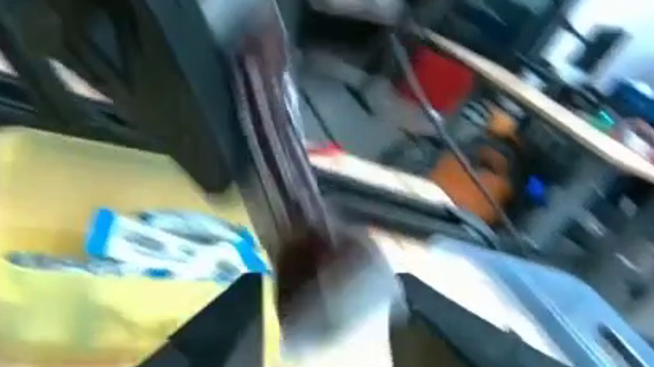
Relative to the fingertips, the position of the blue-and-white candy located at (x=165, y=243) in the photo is higher.
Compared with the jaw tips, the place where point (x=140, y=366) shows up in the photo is lower.
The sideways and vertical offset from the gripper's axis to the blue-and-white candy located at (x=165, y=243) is 0.092 m to the left and 0.080 m down.
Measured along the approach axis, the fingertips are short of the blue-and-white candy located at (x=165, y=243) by 0.216 m.
